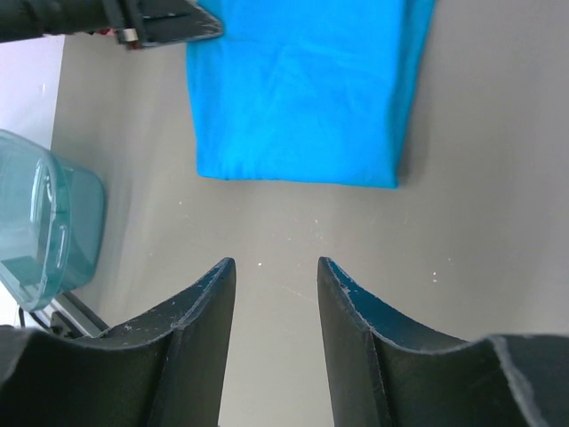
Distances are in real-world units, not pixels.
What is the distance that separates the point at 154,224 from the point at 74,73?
1.282 feet

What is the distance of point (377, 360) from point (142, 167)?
0.492 m

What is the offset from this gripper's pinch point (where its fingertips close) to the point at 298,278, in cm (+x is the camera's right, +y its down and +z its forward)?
(1.7, 3.8, 17.9)

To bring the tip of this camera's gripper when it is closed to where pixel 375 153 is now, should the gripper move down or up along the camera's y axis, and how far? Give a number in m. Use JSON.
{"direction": "up", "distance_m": 0.068}

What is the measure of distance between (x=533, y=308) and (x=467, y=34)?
0.634 ft

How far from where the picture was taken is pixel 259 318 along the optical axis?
1.166 feet

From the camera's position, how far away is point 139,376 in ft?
0.159

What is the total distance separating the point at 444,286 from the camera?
0.251m

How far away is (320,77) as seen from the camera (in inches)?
11.54

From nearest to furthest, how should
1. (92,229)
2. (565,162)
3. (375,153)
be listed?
(565,162)
(375,153)
(92,229)

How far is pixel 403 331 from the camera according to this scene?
7.6 cm

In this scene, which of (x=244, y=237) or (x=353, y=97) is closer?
(x=353, y=97)

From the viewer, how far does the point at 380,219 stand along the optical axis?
0.282m

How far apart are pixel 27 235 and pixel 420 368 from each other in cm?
73.2

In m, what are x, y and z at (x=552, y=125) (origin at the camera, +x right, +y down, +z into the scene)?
(0.169, -0.057, 0.216)

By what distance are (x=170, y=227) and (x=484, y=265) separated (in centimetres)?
35.6

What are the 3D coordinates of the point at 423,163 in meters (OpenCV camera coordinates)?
(0.106, -0.040, 0.263)

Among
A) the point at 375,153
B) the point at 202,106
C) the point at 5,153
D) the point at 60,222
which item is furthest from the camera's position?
the point at 5,153

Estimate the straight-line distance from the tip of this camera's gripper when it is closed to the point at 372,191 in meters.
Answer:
0.162

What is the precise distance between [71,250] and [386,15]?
19.73 inches

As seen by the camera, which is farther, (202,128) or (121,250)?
(121,250)

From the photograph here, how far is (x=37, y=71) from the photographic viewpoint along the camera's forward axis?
0.707 metres

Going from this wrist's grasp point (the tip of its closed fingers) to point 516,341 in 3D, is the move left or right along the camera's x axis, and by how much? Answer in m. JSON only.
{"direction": "right", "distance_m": 0.027}

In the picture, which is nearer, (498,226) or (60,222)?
(498,226)

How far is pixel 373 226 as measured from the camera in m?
0.285

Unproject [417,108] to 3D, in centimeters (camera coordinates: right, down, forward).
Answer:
(10.2, -8.3, 26.7)

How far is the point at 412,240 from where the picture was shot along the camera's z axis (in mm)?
266
